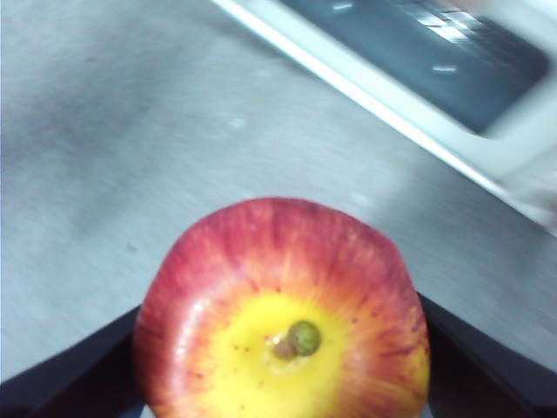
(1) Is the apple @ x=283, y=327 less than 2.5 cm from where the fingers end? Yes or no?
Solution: No.
